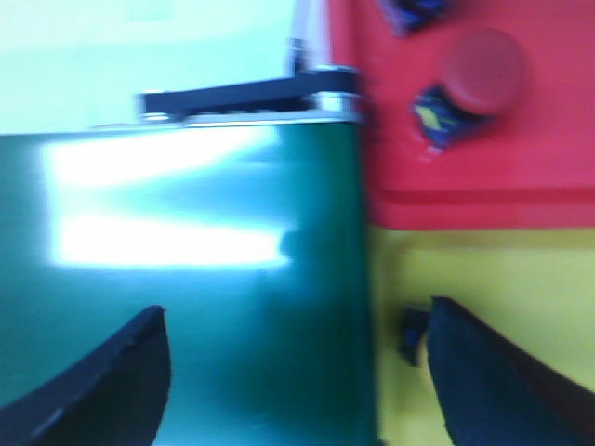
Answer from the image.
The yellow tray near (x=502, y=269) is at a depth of 27 cm.
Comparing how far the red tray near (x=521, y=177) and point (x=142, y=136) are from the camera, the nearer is point (x=142, y=136).
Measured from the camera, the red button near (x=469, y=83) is 20 cm away.
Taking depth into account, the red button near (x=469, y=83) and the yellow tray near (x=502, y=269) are 12 cm apart.
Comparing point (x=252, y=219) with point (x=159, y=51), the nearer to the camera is point (x=252, y=219).
